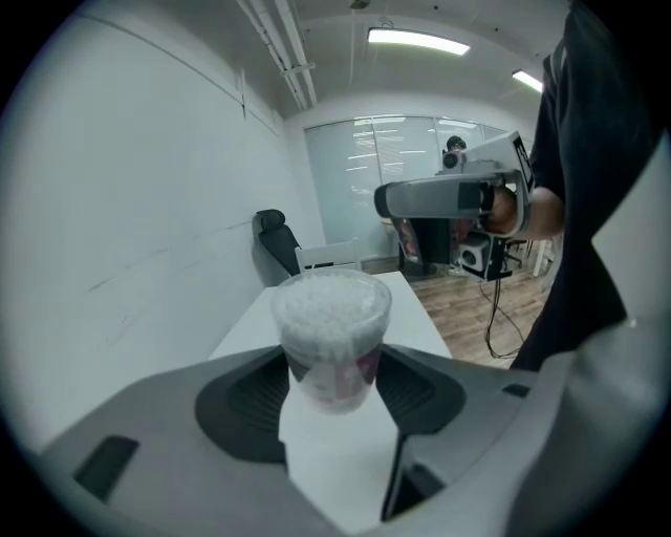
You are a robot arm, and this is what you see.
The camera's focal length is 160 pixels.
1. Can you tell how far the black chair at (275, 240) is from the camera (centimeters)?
Approximately 115.3 cm
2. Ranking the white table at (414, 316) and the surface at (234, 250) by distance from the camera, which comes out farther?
The surface at (234, 250)
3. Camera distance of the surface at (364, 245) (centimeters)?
Approximately 270.7 cm
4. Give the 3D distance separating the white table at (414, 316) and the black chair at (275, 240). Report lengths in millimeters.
Approximately 1069 mm
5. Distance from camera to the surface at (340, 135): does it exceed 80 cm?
Yes
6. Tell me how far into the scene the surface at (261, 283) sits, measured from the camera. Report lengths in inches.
Approximately 43.4 in
